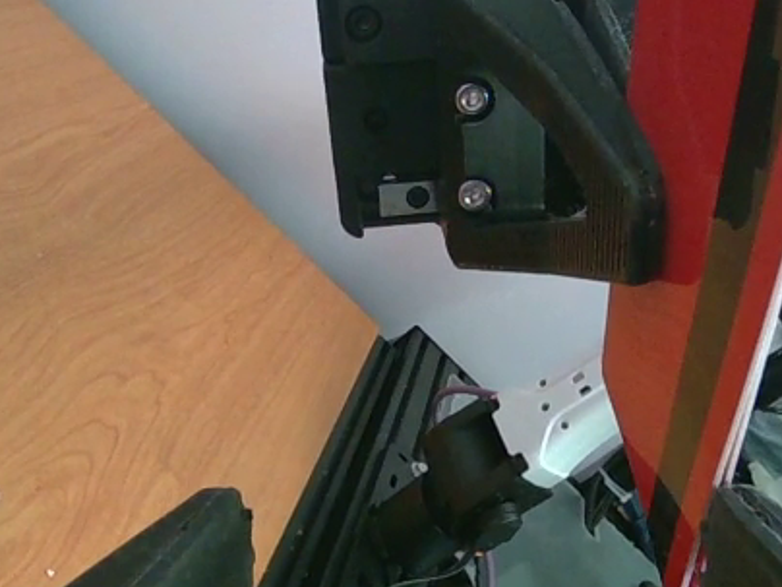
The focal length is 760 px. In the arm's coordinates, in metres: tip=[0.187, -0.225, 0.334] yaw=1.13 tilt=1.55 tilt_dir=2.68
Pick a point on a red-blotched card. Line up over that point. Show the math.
Red-blotched card: at (742, 18)
Where the gripper would land: (472, 535)
Offset right in the picture: about -0.022 m, after correcting for the viewing angle (in raw pixels, the point is right of the landing spot)
Offset up in the picture: about 0.015 m
Picture right, in the arm's axes = (cos(yaw), sin(yaw)) = (cos(1.13), sin(1.13)) = (0.427, 0.904)
Picture up, in the arm's axes = (-sin(yaw), cos(yaw)) = (-0.904, 0.427)
Move = offset right * picture right + offset up * picture up = -0.022 * (0.427, 0.904) + 0.015 * (-0.904, 0.427) = (-0.023, -0.013) m
New position = tip + move = (0.187, -0.225) + (-0.023, -0.013) = (0.164, -0.238) m
Distance to move = sqrt((-0.023)^2 + (-0.013)^2) = 0.026 m
Lined up already (within 0.02 m)? 0.026 >= 0.02, so no
